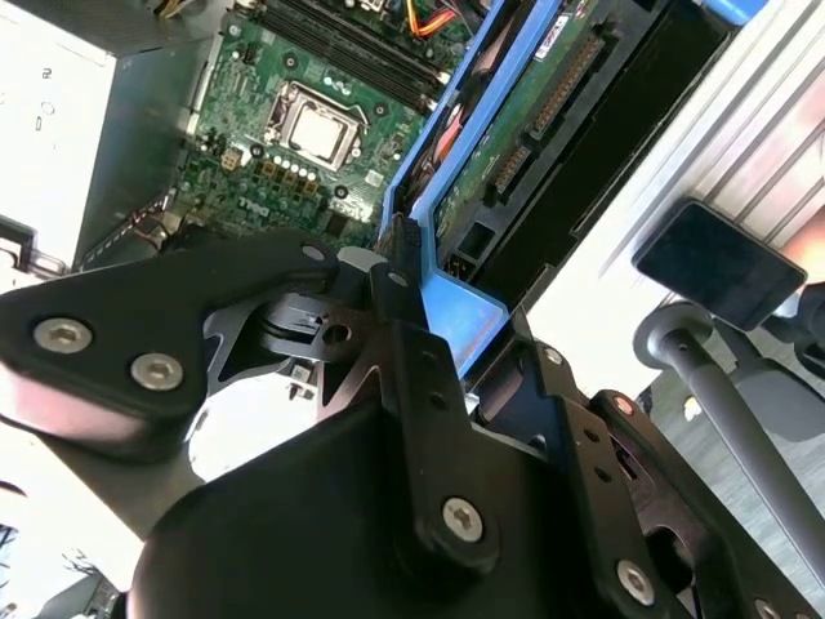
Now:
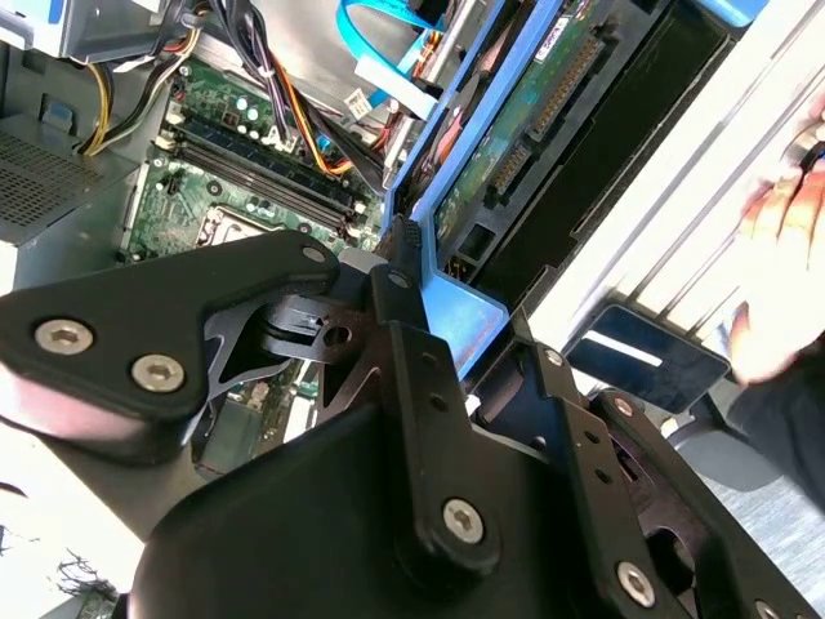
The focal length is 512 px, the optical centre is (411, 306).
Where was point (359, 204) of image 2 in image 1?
[444, 73]
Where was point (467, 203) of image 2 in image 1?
moved
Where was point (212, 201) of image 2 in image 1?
[287, 76]
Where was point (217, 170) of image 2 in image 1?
[295, 38]
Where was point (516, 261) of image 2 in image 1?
moved
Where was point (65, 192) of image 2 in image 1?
[149, 34]
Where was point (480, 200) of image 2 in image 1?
moved
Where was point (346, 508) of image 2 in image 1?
on the gripper
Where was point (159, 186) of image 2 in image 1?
[234, 54]
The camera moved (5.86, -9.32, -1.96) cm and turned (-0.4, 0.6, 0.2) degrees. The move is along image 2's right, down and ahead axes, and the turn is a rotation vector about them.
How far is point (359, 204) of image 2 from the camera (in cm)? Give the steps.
Same point in image 1: (444, 73)
Lens distortion: small
Without the rotation = (444, 73) rotated by (0.4, -0.6, -0.2) degrees = (438, 69)
Parallax in y = 69 - 204 = -135 px
Pixels from centre = 69 - 306 = -237 px
Depth = (focal length * move down - pixels from centre * move ahead) / parallax = (512 * (-9.32) - (-237) * (-1.96)) / (-135) = (-4771.84 - 464.52) / (-135) = -5236.36 / (-135) = 38.8 cm
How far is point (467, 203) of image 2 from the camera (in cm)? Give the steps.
Same point in image 1: it moved, so can't triangulate
Depth: about 13.7 cm
